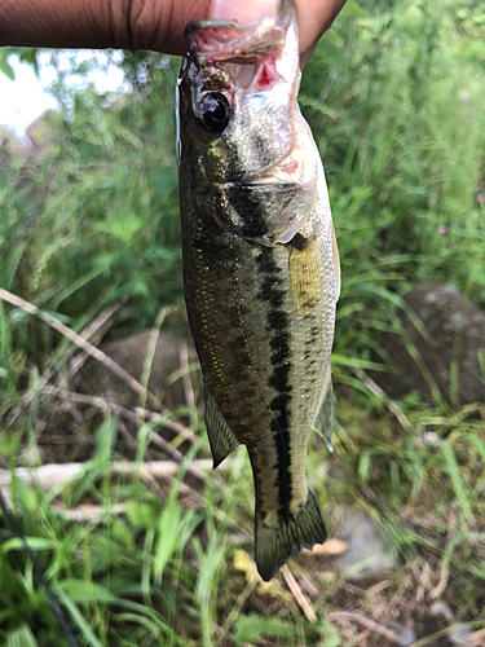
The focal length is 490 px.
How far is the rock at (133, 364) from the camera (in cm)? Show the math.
Endpoints: (79, 372), (202, 378)
Real size ≈ 11.3 cm
Apparent size = sqrt((202 - 79)^2 + (378 - 372)^2) = 123 px
Depth = focal length * real size / apparent size = 490 * 11.3 / 123 = 45.0 cm
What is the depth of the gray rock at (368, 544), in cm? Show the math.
Endpoints: (356, 510), (356, 580)
Real size ≈ 5.2 cm
Apparent size = 580 - 510 = 70 px
Depth = focal length * real size / apparent size = 490 * 5.2 / 70 = 36.4 cm
